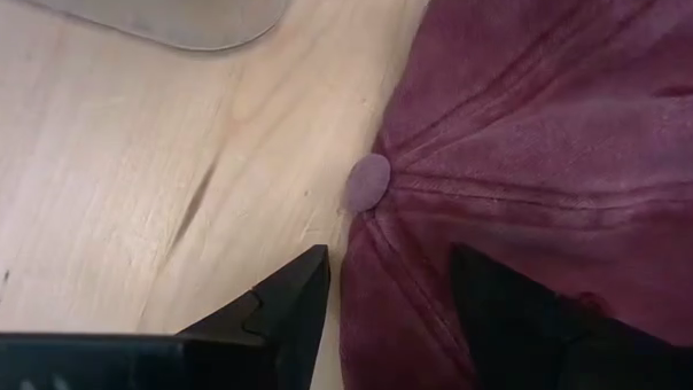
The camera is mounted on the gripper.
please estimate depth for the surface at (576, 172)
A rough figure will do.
116 mm.
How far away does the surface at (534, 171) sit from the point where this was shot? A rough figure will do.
114 mm.
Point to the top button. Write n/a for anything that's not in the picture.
(368, 184)
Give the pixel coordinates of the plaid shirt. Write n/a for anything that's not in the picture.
n/a
